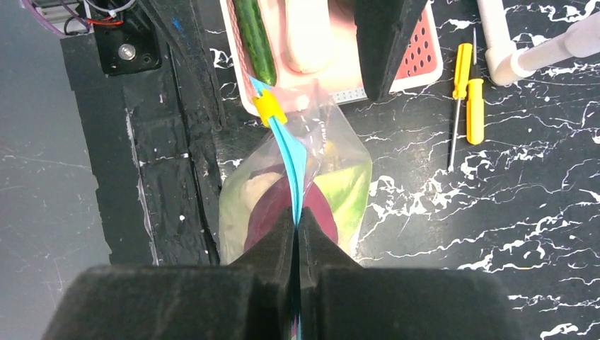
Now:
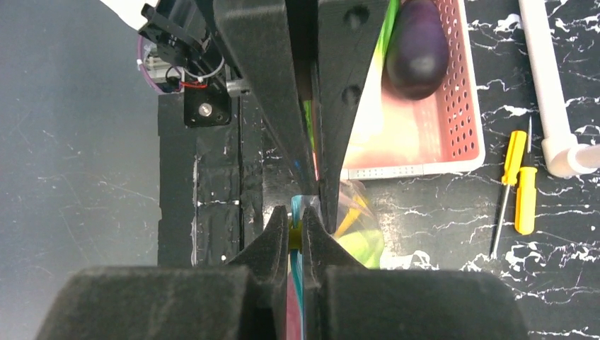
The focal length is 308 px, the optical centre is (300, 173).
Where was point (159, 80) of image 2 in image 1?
[56, 19]
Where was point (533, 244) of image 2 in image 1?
[483, 153]
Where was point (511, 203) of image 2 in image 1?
[463, 117]
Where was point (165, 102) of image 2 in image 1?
[72, 47]
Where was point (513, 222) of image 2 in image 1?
[465, 134]
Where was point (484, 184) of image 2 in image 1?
[437, 101]
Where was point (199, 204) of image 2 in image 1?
[142, 163]
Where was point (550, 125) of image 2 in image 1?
[492, 34]
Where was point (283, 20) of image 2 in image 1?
out of view
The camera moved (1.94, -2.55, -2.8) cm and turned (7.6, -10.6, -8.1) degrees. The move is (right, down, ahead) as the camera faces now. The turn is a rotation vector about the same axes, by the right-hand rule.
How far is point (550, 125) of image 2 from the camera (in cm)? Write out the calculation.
In image 1: (492, 34)
Lens distortion: small
Without the rotation = (492, 34) rotated by (-7.6, 10.6, 8.1) degrees = (588, 99)
Parallax in x = 588 − 550 = 38 px
Pixels from centre = 588 − 300 = 288 px
Depth = (focal length × move right − pixels from centre × move ahead) / parallax = (308 × 1.94 − 288 × (-2.8)) / 38 = (597.52 − (-806.4)) / 38 = 1403.92 / 38 = 36.9 cm
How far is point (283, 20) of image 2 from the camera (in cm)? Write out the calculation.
In image 1: out of view, so can't triangulate
Estimated depth ≈ 9.2 cm
